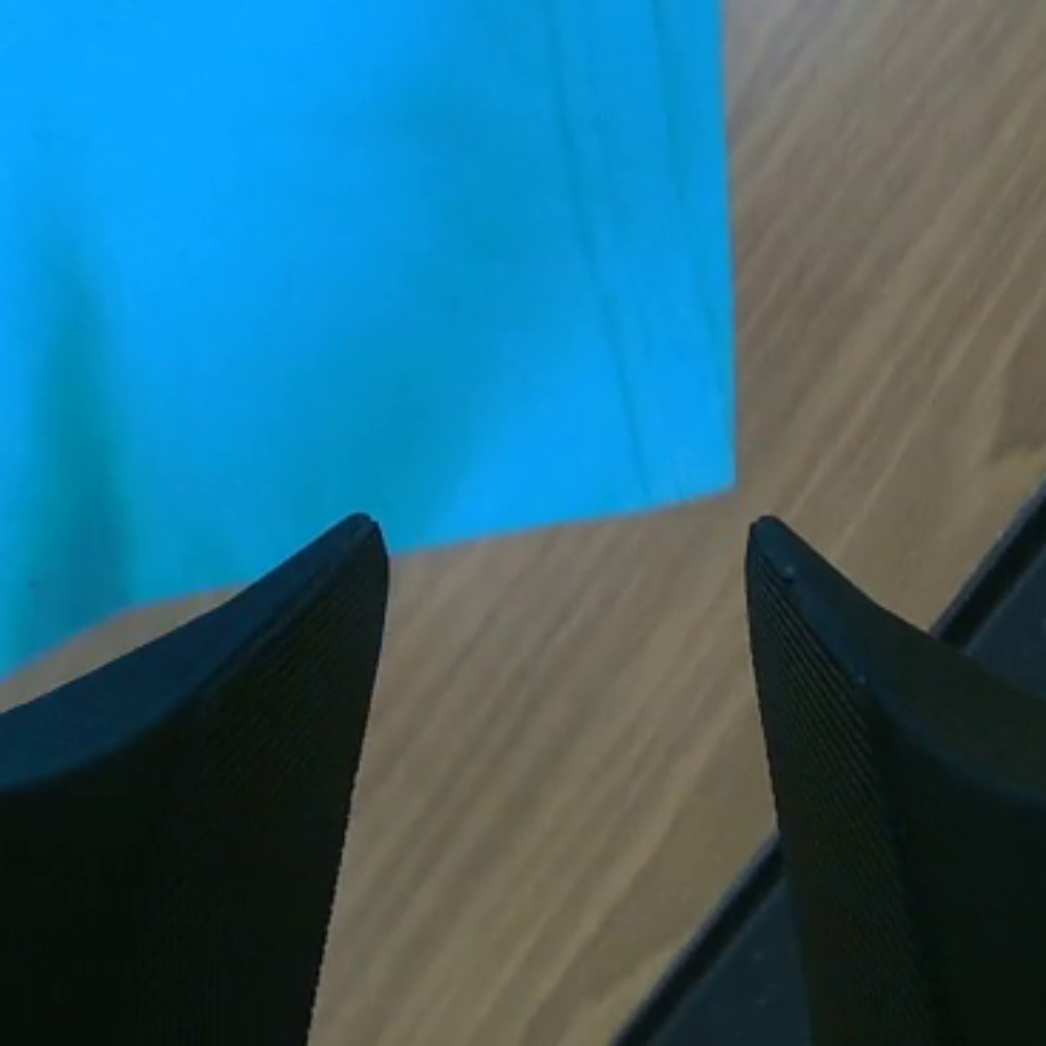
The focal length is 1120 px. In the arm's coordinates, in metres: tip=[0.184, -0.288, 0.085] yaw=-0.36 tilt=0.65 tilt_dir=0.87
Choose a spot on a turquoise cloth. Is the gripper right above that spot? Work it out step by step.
Turquoise cloth: at (209, 126)
Spot straight below the gripper: (481, 402)
Offset right in the image ≈ -0.045 m
Offset up in the image ≈ 0.051 m
Image right, in the arm's axes = (cos(yaw), sin(yaw)) = (cos(-0.36), sin(-0.36)) = (0.936, -0.352)
Image up, in the arm's axes = (-sin(yaw), cos(yaw)) = (0.352, 0.936)
Move = offset right × image right + offset up × image up = -0.045 × (0.936, -0.352) + 0.051 × (0.352, 0.936) = (-0.024, 0.064) m
New position = tip + move = (0.184, -0.288) + (-0.024, 0.064) = (0.160, -0.224) m
Length of the move = √((-0.024)² + 0.064²) = 0.068 m
Lined up (within 0.02 m)? 0.068 ≥ 0.02, so no
